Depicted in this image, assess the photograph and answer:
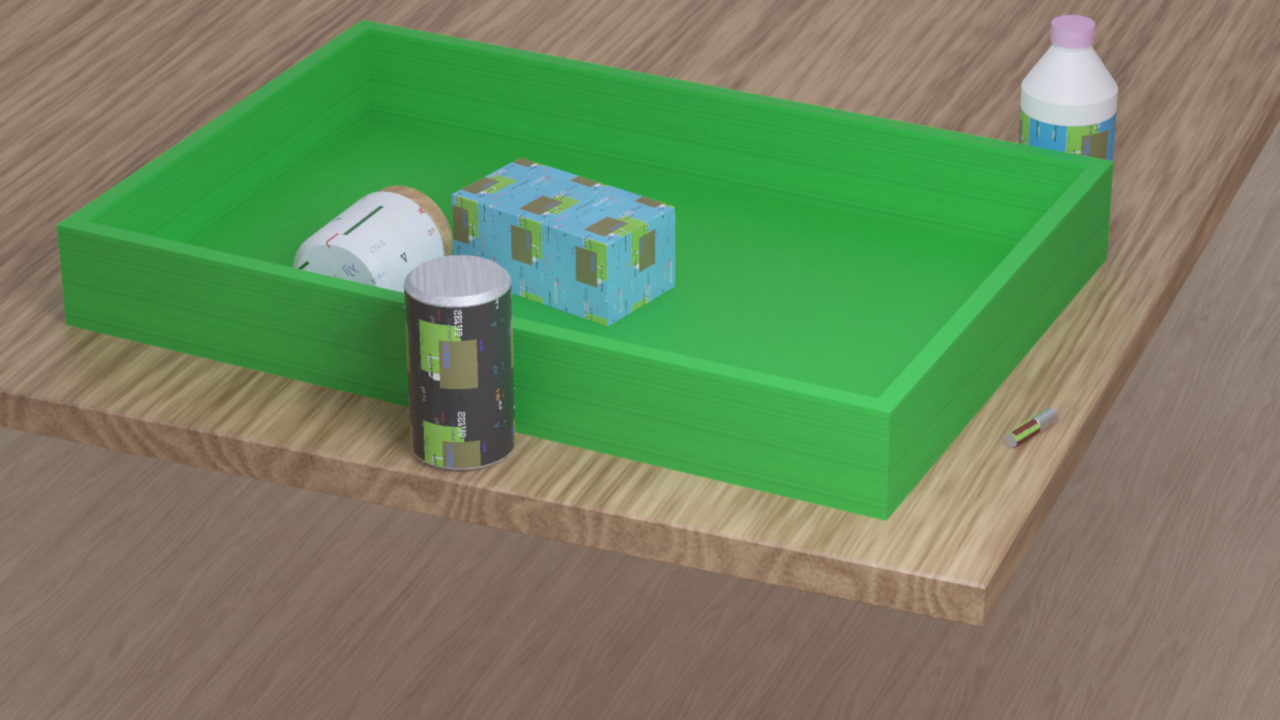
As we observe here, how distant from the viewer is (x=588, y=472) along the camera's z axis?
2117mm

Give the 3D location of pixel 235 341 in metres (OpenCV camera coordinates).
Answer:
(-0.266, -0.012, 2.237)

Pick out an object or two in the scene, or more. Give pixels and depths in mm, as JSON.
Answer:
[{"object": "can", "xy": [460, 362], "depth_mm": 2078}]

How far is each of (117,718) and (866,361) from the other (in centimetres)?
103.3

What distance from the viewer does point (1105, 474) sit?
3381 millimetres

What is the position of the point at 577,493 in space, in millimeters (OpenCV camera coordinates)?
(-38, 82, 2094)

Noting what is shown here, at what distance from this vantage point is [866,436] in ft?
6.701

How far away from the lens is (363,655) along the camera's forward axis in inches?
121.93

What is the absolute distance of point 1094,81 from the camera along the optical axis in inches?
92.58

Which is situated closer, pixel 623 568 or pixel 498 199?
pixel 498 199

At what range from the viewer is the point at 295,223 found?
2431 millimetres

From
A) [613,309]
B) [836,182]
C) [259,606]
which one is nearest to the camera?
[613,309]

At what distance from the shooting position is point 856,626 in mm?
3135

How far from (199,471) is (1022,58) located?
3.544 feet

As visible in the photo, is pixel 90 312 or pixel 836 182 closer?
pixel 90 312

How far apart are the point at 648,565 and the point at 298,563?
33.4cm

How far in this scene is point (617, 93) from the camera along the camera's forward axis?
248.9 cm

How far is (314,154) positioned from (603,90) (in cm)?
22.3
